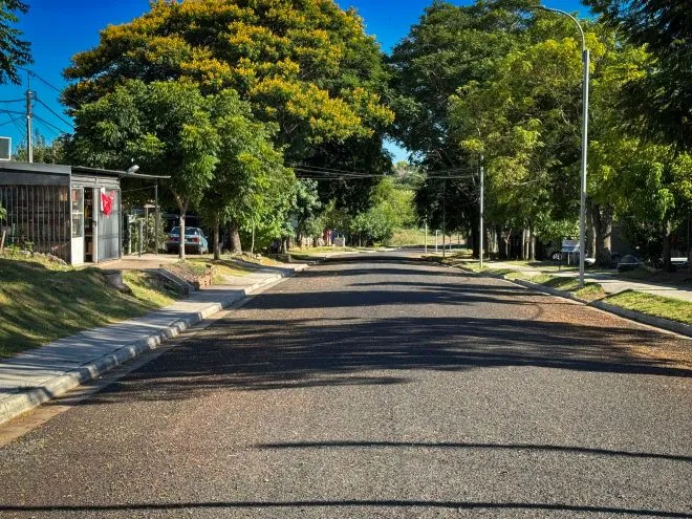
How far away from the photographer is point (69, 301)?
1504cm

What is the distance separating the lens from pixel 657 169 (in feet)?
75.7

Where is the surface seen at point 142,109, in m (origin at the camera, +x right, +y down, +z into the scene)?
(-7.50, -5.51, 29.16)

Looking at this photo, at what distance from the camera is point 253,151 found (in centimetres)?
2975

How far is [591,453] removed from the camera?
6094 millimetres

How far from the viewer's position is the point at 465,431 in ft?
22.2

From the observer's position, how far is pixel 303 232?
74.4 meters

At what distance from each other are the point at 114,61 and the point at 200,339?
2921cm

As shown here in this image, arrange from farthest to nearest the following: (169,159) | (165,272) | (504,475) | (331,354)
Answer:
(169,159)
(165,272)
(331,354)
(504,475)

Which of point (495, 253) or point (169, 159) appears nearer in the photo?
point (169, 159)

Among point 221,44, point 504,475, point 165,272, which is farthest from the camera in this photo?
point 221,44

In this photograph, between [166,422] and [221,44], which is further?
[221,44]

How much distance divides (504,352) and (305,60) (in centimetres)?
3001

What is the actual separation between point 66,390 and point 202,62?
93.9ft

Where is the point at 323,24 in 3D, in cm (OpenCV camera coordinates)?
(-115, -1203, 4062)

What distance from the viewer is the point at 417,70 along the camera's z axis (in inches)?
1828

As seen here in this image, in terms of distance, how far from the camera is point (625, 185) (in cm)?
2458

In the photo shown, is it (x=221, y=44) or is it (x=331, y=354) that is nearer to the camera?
(x=331, y=354)

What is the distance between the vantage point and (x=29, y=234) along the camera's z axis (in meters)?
22.6

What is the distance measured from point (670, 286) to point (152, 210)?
29.7m

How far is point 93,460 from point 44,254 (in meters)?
17.1

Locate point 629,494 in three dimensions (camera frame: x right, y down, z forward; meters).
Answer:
(1.84, 1.53, 5.15)

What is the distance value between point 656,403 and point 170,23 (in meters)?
35.6
